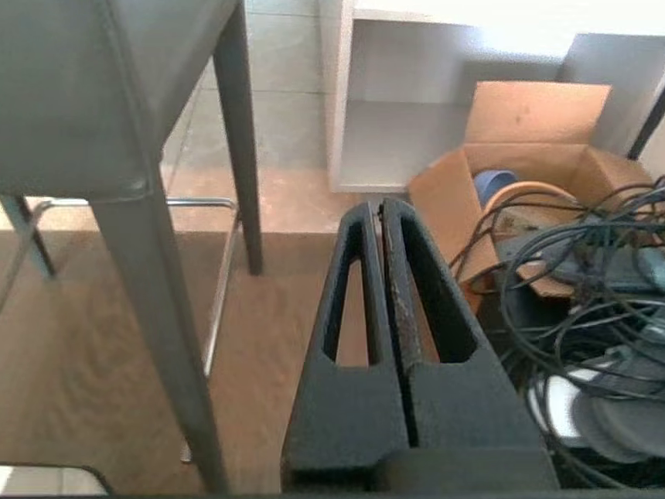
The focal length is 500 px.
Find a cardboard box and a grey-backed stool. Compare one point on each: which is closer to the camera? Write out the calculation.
Cardboard box: pixel (531, 118), depth ≈ 87.5 cm
Grey-backed stool: pixel (26, 55), depth ≈ 23.8 cm
Comparison: 23.8 < 87.5
Closer to the camera: grey-backed stool
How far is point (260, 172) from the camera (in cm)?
116.7
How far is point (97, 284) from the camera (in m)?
0.90
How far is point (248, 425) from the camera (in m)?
0.74
